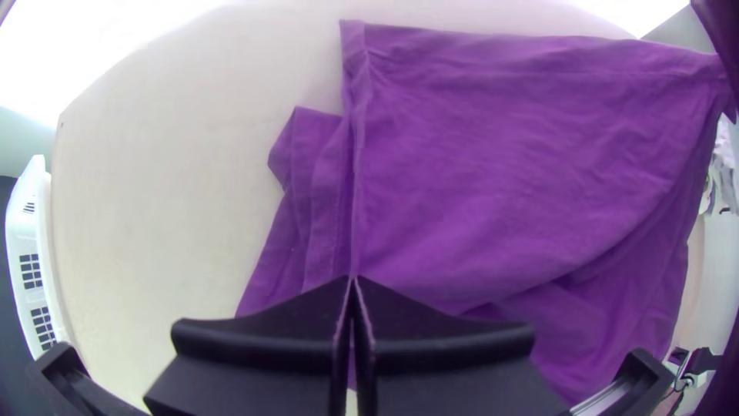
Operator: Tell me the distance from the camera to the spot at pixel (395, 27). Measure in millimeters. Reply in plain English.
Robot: Estimated at 161 mm.
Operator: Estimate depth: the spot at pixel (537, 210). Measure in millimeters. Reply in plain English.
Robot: Its depth is about 134 mm.
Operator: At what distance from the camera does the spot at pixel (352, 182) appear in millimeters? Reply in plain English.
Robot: Maybe 144 mm.
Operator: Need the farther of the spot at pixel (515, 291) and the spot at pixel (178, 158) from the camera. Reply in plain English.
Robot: That would be the spot at pixel (178, 158).
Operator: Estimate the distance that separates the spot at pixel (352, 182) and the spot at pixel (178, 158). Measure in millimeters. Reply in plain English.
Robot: Straight line: 130 mm.
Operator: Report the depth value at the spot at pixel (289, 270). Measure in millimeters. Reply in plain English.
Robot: Roughly 150 mm from the viewpoint.
